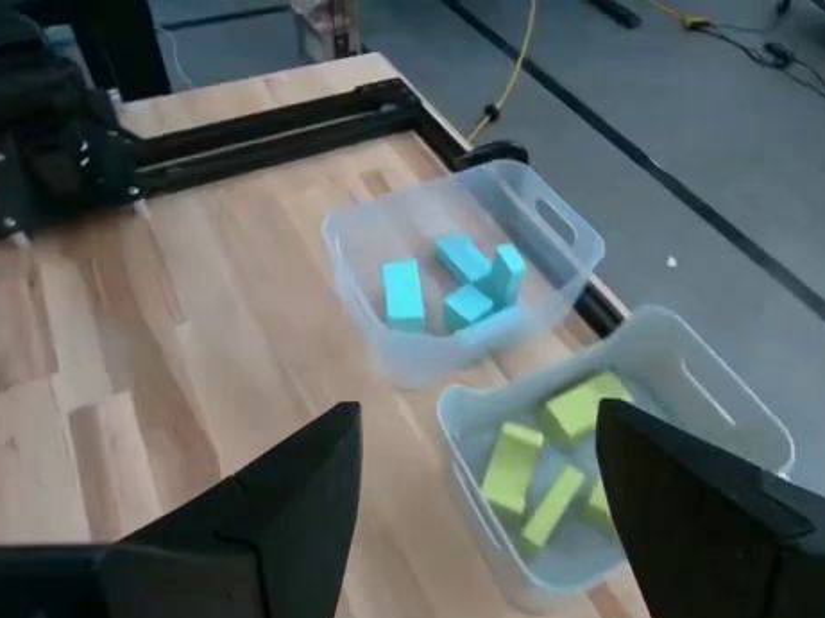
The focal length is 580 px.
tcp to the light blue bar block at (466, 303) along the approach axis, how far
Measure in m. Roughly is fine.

0.35 meters ahead.

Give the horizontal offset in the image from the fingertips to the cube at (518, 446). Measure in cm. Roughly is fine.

I'd say 5 centimeters to the right.

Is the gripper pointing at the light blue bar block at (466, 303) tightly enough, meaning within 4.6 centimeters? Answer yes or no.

No.

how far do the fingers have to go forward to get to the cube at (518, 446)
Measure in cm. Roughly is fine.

The cube at (518, 446): 25 centimeters.

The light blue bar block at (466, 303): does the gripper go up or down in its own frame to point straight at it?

Go down.

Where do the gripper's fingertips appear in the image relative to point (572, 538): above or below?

The gripper's fingertips appear above point (572, 538) in the image.

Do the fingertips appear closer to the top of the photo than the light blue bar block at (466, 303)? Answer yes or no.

No.

